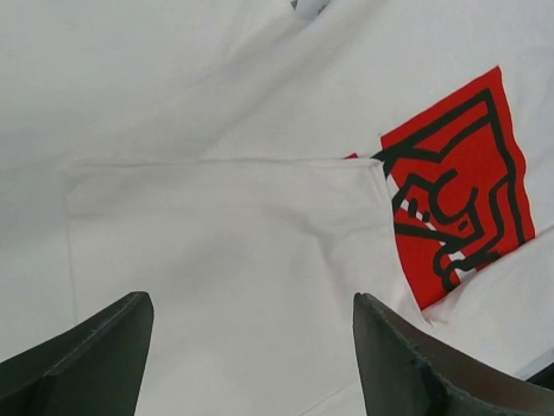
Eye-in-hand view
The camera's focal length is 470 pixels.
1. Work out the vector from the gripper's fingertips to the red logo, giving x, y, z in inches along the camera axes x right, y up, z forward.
[5.2, 2.7, 6.7]
